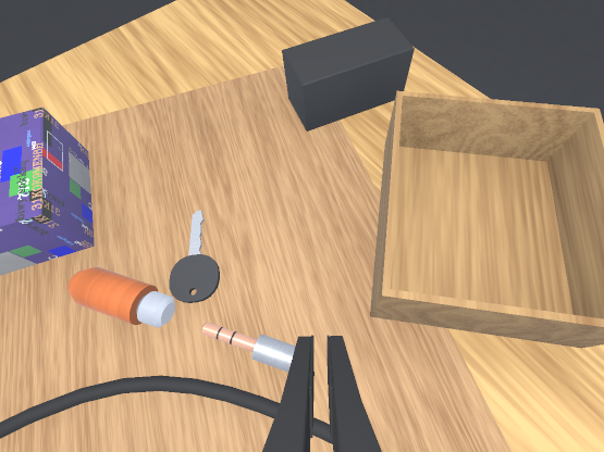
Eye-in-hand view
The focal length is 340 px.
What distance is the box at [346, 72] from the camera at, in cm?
20.3

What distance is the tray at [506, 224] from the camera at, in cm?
19.1

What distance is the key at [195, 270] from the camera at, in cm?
19.4

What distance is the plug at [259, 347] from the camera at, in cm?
16.4

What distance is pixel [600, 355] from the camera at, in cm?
16.1

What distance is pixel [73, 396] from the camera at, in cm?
16.7

